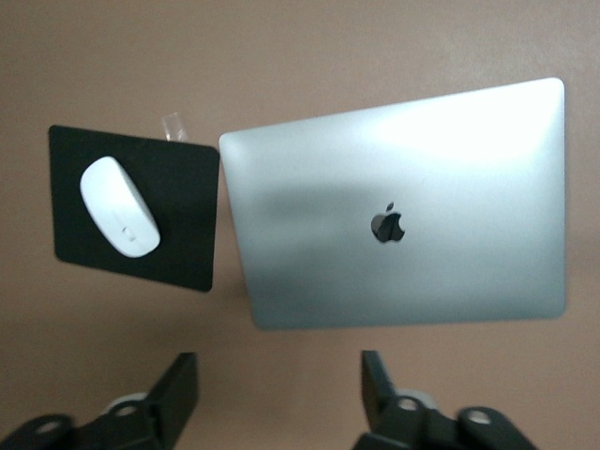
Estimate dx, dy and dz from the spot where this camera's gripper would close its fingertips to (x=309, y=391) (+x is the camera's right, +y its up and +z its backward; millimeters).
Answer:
(18, -122, -246)

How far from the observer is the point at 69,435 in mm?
101

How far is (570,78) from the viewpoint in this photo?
0.293m

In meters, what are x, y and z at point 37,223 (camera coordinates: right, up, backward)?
(-0.320, 0.007, -0.435)

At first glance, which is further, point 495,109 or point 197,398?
point 495,109

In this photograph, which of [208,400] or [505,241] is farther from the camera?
[208,400]

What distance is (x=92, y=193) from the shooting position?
0.387m

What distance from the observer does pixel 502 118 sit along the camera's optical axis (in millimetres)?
305

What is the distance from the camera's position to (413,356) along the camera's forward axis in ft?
1.231

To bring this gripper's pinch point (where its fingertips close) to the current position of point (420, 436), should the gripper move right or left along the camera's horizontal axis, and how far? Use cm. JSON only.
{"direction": "right", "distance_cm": 4.2}

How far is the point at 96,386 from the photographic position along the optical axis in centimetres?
47.6

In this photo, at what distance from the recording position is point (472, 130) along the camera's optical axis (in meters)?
0.312

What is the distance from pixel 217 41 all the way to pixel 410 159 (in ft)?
0.700

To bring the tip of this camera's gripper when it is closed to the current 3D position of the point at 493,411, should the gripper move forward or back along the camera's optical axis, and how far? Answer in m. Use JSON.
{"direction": "back", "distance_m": 0.061}

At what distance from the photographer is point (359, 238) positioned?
0.353 meters

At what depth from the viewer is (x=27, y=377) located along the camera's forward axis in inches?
19.60

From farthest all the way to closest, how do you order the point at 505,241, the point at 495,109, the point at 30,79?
the point at 30,79 → the point at 505,241 → the point at 495,109

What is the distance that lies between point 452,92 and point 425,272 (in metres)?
0.164

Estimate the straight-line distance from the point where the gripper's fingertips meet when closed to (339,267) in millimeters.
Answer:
206

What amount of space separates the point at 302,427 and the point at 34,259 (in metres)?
0.388

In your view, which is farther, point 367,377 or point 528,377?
point 528,377

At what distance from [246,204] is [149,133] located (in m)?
0.129

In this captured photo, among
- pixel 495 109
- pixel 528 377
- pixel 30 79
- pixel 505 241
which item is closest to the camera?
pixel 495 109

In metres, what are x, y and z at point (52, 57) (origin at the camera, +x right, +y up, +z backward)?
(-0.265, 0.182, -0.382)

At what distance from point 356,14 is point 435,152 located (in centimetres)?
13.9

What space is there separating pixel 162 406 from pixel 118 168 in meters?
0.326

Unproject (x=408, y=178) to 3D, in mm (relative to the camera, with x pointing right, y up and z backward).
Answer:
(96, 46, -331)
